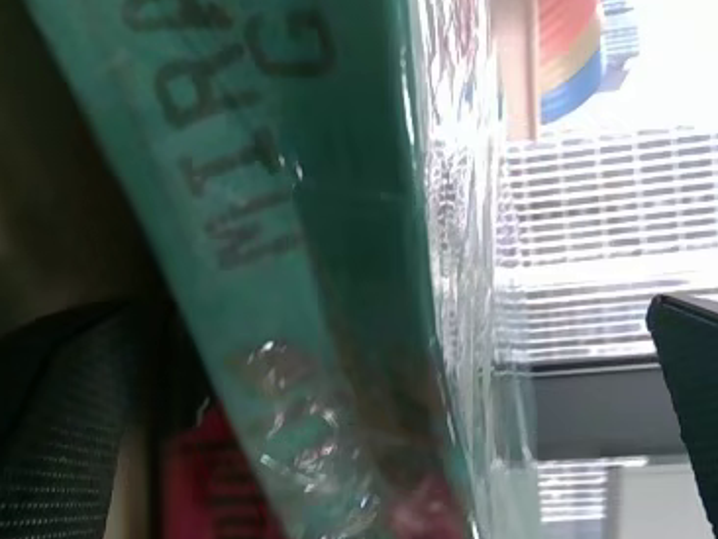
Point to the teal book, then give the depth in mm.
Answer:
[318,193], 76 mm

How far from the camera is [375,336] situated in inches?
3.35

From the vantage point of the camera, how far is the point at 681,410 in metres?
0.10

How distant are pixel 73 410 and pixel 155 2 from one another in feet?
0.14

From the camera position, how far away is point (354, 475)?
0.315 ft

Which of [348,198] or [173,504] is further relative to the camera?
[173,504]

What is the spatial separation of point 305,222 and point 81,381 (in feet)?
0.10

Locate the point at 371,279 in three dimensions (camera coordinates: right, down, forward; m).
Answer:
(0.001, 0.001, 0.081)

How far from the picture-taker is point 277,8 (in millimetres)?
69

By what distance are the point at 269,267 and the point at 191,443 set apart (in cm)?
4.5

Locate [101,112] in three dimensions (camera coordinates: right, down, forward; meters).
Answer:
(-0.025, -0.015, 0.073)

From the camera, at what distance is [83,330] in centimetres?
8.3

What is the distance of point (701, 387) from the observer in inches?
3.87

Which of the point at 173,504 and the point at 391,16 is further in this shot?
the point at 173,504

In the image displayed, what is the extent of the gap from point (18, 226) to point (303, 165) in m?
0.04

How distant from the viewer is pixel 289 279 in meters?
0.08

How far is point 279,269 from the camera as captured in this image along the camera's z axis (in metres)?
0.08
